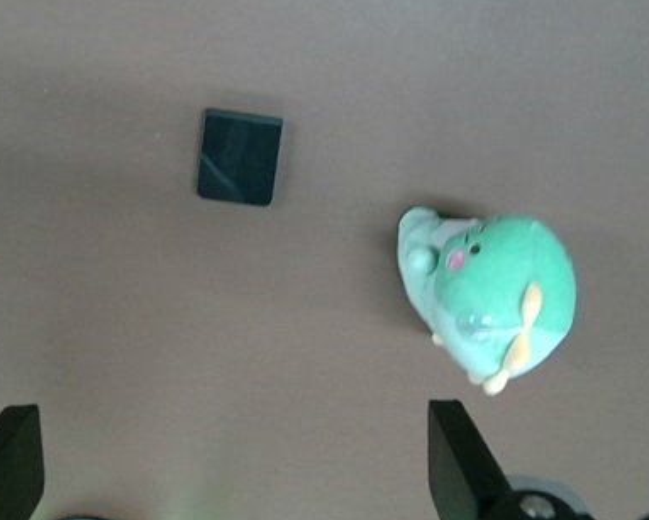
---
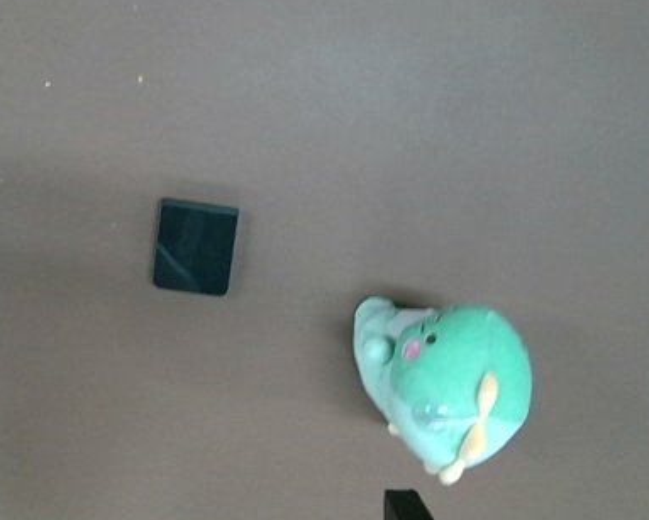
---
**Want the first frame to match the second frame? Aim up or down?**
Up

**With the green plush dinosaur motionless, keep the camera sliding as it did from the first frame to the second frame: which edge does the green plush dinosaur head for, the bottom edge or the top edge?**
The bottom edge

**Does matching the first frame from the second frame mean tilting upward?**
No

